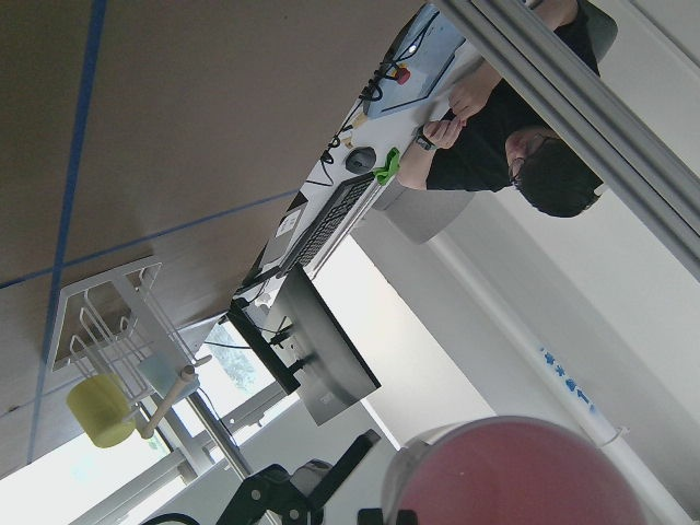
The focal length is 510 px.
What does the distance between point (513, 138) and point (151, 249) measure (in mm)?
999

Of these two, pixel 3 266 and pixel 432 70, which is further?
pixel 432 70

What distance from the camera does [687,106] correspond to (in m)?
2.053

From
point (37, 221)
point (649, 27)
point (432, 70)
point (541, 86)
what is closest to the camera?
point (37, 221)

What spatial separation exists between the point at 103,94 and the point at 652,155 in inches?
19.90

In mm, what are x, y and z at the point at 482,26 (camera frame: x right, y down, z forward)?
(145, -261, 555)

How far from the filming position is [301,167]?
2.593ft

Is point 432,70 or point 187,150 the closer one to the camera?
point 187,150

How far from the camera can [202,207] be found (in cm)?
68.4

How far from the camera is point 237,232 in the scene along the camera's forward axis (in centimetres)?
83.3

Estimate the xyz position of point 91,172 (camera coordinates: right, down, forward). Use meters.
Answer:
(-0.245, -0.088, 0.481)

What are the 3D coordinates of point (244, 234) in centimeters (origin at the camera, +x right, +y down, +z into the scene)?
(-17.9, -5.2, 86.0)

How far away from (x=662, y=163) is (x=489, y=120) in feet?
3.075

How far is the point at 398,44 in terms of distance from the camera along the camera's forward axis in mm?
858

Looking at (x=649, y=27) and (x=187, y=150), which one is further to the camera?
(x=649, y=27)

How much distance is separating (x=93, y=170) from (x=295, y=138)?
288mm

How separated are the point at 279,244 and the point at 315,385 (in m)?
0.381

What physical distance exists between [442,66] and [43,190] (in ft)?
2.658

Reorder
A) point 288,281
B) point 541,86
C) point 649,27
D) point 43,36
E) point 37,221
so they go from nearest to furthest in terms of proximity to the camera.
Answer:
point 43,36 → point 37,221 → point 541,86 → point 288,281 → point 649,27

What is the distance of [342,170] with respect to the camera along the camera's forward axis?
1219mm

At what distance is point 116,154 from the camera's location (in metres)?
0.484

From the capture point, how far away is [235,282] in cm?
103.8

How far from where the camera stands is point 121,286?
652mm
